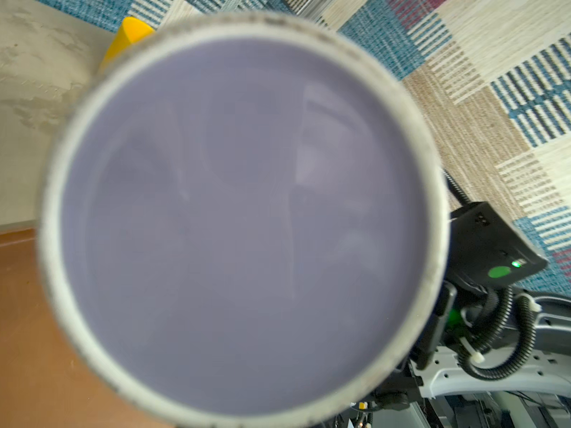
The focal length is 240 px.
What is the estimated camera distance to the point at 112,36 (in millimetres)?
396

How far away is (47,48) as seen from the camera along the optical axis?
28.4 cm

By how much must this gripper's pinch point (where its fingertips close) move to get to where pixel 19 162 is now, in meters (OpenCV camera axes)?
(-0.262, -0.098, 0.118)

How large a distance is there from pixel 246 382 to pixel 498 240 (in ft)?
0.86

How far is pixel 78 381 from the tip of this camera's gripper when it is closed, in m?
0.21

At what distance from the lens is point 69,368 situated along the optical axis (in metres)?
0.19

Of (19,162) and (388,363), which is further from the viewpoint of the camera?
(19,162)

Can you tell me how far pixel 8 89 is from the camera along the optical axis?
22.8cm

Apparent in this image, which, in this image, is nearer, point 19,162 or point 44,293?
point 44,293

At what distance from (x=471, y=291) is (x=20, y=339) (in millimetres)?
394

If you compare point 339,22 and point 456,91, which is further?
point 339,22

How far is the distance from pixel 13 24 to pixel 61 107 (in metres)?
0.12

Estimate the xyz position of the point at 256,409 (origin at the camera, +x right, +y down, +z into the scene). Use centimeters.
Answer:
(-0.6, 3.4, 4.5)

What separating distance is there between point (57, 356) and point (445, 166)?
77.2 cm

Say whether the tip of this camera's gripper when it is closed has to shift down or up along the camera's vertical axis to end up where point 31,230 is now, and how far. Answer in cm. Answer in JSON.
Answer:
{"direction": "up", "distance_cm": 3.3}

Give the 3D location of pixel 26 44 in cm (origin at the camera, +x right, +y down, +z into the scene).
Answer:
(-33.5, -20.7, 26.4)

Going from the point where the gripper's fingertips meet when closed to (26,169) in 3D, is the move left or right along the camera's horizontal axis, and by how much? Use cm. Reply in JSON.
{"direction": "left", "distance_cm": 25.7}

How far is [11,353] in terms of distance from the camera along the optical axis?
0.16m

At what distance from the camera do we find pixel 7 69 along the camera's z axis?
0.23 metres

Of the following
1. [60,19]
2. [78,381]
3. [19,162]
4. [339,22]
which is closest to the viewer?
[78,381]

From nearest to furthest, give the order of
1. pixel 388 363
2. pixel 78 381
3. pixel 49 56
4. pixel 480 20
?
1. pixel 388 363
2. pixel 78 381
3. pixel 49 56
4. pixel 480 20

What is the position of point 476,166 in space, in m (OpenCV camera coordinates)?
(0.438, -0.106, 0.616)

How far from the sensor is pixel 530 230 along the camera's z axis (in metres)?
0.60

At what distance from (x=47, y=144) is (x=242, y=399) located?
13.63 inches

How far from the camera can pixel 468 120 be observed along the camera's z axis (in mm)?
604

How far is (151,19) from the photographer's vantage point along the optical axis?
454 mm

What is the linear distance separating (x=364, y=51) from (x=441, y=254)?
2.477 feet
